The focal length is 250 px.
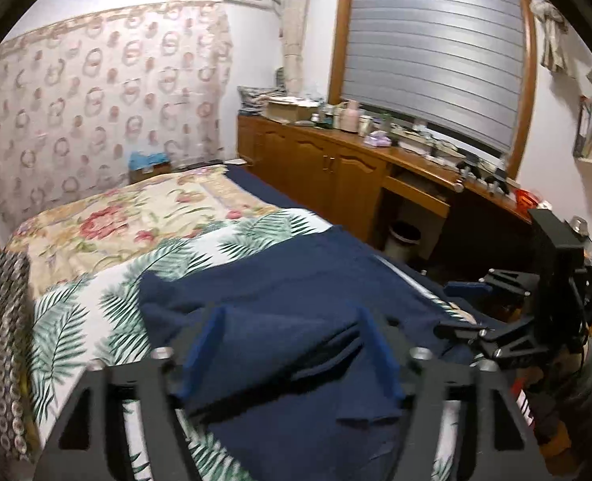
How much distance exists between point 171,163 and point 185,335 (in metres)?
2.06

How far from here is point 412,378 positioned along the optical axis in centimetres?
6.5

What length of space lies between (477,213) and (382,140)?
862 mm

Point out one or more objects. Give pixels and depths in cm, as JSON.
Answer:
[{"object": "bin", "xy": [403, 237], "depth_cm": 149.5}]

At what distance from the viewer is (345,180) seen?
4.749 ft

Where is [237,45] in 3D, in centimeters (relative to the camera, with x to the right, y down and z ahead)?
(-50.5, -171.6, 161.7)

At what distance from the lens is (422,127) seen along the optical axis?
1.39 metres

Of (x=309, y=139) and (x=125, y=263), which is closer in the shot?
(x=125, y=263)

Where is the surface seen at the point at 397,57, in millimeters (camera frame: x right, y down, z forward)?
(710, -1276, 1265)

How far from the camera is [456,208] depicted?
2.325ft

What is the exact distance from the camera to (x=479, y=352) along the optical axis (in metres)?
0.12

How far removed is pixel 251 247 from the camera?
37.3 cm

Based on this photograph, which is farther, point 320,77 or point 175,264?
point 320,77

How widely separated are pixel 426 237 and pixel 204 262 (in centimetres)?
158.4

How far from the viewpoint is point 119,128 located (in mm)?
1347

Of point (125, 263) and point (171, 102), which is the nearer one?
point (125, 263)

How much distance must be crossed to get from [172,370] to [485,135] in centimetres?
171.3

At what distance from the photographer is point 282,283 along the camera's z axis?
0.976ft
